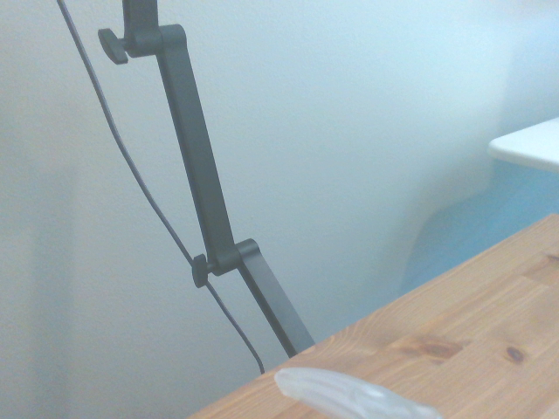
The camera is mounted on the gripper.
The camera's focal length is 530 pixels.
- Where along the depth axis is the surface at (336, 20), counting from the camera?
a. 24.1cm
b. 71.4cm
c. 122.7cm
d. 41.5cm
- b. 71.4cm
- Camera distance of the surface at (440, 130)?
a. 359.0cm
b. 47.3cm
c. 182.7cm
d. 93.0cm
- d. 93.0cm
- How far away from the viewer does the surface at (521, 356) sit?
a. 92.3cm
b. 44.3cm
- b. 44.3cm
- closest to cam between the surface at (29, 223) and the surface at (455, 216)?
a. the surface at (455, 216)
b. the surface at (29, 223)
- b. the surface at (29, 223)
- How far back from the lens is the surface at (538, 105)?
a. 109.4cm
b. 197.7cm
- a. 109.4cm
